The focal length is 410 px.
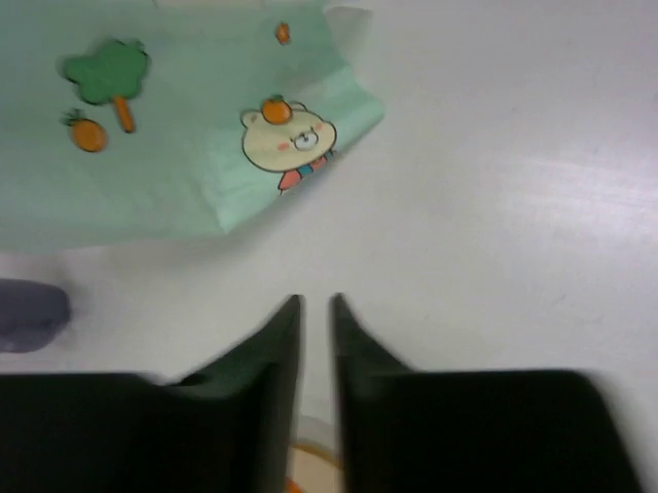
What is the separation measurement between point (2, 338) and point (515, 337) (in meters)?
0.469

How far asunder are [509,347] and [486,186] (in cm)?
11.8

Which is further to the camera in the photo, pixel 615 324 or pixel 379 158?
pixel 379 158

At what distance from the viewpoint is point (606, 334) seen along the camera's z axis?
0.265 metres

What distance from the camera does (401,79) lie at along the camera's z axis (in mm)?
330

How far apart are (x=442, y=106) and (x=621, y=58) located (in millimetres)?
119

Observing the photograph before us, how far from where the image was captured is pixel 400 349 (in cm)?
31.8

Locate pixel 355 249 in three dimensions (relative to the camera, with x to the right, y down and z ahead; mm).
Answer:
(20, 0, 336)

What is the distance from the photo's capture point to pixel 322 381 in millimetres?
343

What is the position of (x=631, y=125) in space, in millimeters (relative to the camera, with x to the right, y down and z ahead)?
(200, -82, 267)

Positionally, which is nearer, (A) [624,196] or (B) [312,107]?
(A) [624,196]

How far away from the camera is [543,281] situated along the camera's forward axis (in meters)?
0.281

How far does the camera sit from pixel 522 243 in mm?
288

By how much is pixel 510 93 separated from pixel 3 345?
515mm

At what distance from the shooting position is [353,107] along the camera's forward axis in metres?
0.343

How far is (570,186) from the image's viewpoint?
278 mm

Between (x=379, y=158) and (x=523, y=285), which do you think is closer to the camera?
(x=523, y=285)
